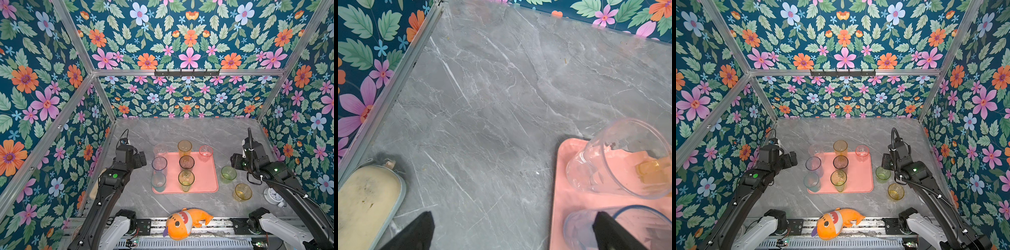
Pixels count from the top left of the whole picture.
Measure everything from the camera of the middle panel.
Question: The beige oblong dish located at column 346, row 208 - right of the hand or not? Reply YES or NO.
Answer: NO.

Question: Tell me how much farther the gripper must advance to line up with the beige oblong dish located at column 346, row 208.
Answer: ~8.5 centimeters.

